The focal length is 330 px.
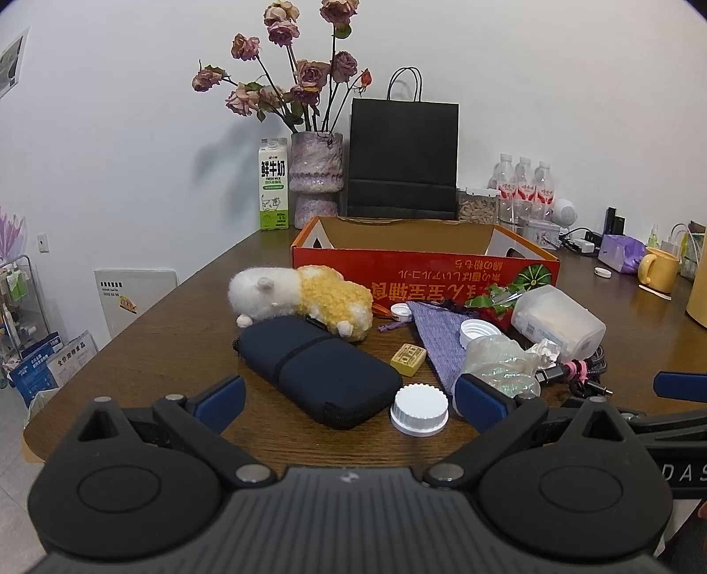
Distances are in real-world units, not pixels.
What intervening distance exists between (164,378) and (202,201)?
2.563 feet

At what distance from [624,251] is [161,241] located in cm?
130.4

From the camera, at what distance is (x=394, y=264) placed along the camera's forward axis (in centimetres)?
35.9

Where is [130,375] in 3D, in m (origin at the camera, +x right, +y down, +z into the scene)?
(-0.200, 0.073, 0.245)

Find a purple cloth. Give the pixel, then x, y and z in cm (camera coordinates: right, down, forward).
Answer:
(438,340), at (8.1, 4.2, 29.7)

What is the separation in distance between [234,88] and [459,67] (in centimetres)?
62.1

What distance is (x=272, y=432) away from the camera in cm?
20.4

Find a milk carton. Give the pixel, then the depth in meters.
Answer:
(274, 186), 0.763 meters

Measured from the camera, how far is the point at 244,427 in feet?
0.679

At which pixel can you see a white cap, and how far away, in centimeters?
(420, 411), 20.5 centimeters

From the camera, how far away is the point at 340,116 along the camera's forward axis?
2.527 feet

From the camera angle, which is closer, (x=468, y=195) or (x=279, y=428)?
(x=279, y=428)

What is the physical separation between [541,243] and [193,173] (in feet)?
3.227

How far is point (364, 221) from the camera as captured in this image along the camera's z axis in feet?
1.855

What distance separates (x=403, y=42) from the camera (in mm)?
677

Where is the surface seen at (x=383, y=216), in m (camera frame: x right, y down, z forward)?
(0.077, -0.185, 0.755)

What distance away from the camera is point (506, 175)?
76.3cm

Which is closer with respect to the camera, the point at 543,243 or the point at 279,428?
the point at 279,428

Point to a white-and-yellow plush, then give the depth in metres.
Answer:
(301,300), 0.303 metres

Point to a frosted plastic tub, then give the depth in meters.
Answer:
(557,320), 0.267 meters

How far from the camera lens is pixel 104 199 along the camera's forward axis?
89.5 centimetres

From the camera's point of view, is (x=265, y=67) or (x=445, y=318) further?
(x=265, y=67)

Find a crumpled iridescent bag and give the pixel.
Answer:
(499,362)
